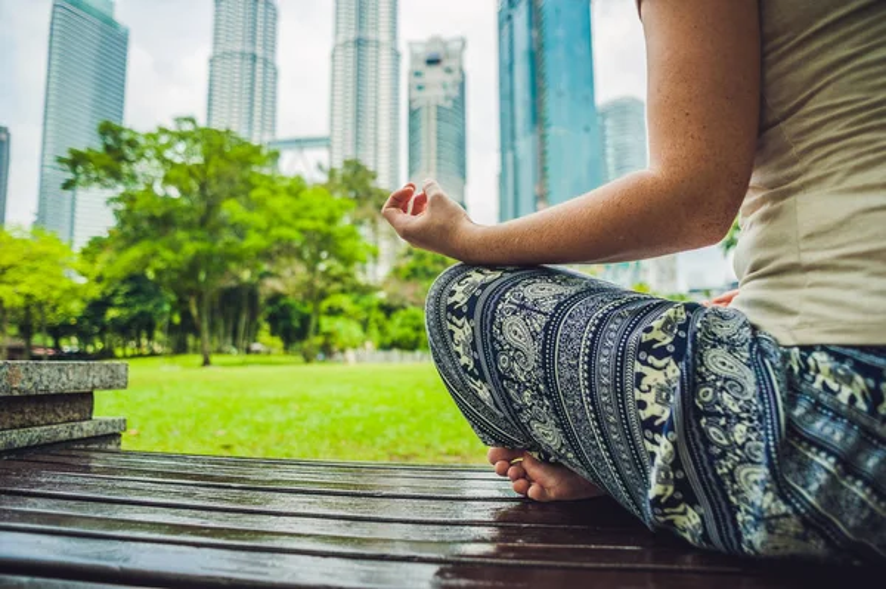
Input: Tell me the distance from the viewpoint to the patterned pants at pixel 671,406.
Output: Roughly 72.4 cm from the viewpoint.
